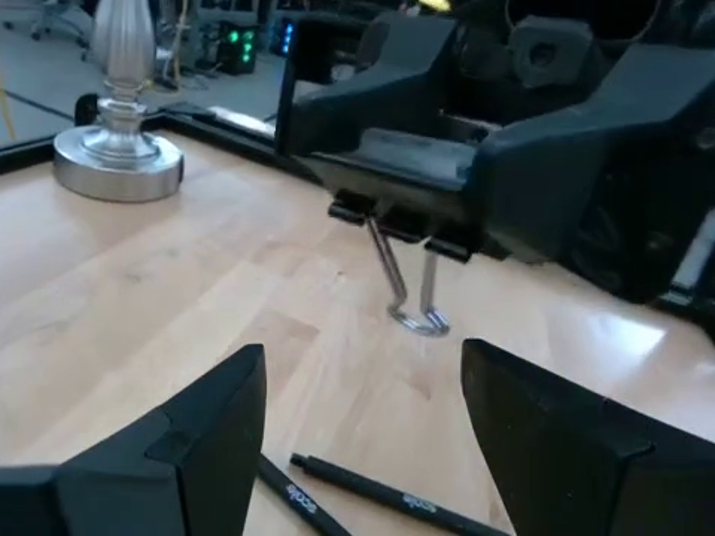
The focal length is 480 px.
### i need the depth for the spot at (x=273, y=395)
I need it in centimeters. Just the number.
30.4

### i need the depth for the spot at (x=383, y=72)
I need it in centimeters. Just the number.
12.6

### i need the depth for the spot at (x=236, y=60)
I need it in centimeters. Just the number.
481.0

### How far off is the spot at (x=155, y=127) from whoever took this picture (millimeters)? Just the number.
645

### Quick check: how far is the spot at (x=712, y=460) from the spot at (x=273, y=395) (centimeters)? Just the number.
27.0

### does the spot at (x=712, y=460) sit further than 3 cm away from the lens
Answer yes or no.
Yes

